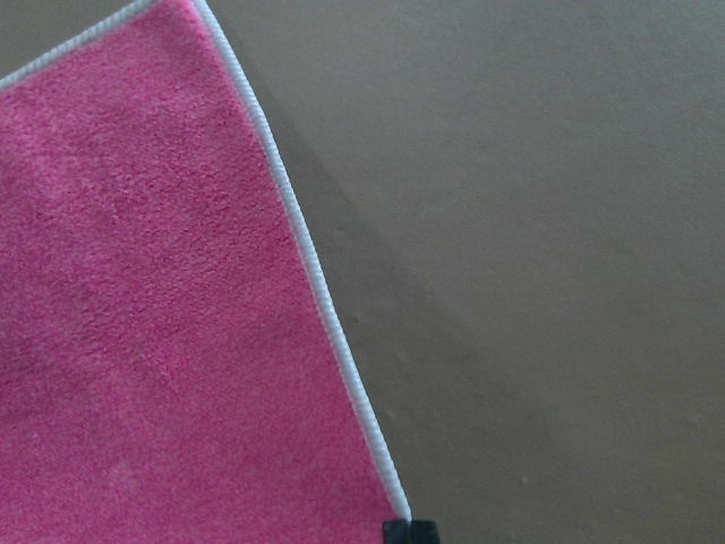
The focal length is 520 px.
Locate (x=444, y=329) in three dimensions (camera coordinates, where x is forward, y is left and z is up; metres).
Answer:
(0.205, -0.032, -0.023)

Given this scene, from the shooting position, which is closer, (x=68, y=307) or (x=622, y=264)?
(x=622, y=264)

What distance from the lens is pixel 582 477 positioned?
0.651 feet

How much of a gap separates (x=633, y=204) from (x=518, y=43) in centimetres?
7.6

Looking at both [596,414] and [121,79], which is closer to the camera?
[596,414]

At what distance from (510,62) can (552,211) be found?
60 mm

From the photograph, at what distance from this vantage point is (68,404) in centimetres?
21.8

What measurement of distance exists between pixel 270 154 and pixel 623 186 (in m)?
0.138

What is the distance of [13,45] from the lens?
227 millimetres

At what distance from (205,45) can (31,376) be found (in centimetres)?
15.7

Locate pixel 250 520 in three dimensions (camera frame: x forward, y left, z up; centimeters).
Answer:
(20.7, 4.5, -9.9)

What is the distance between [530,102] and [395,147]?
0.178 ft

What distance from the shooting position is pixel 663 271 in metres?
0.196

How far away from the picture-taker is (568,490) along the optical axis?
19.9 cm

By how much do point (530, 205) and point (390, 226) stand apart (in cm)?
5.5

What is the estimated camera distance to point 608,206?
19.8cm

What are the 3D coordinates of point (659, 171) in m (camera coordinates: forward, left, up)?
(0.196, -0.111, 0.037)

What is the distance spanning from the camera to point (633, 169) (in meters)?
0.197

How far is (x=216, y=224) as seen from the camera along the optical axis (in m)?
0.212

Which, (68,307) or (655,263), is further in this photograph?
(68,307)

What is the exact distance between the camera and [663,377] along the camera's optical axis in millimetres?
196
